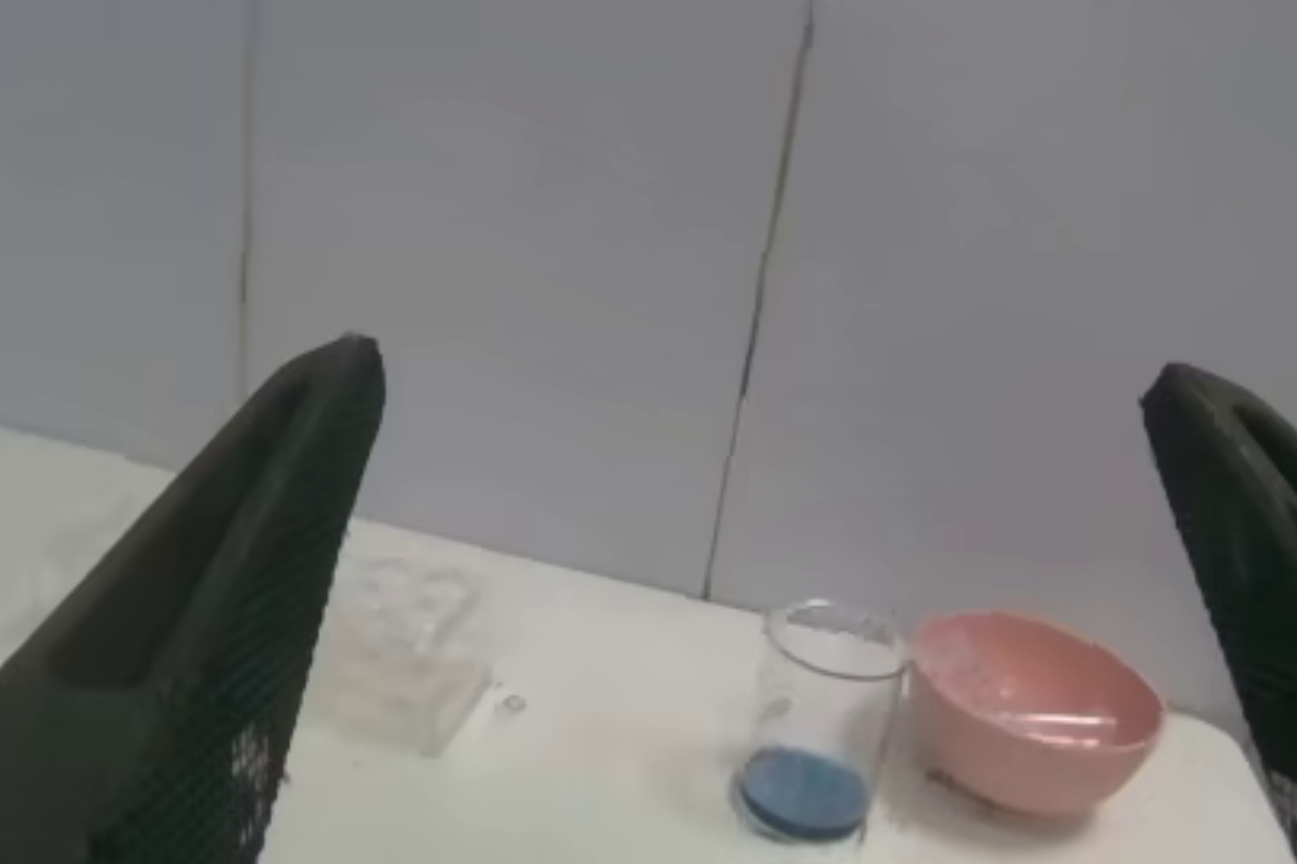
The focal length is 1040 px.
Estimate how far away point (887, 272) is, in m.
0.692
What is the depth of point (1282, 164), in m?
0.621
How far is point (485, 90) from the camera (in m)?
0.717
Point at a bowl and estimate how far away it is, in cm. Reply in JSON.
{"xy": [1037, 683], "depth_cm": 66.2}
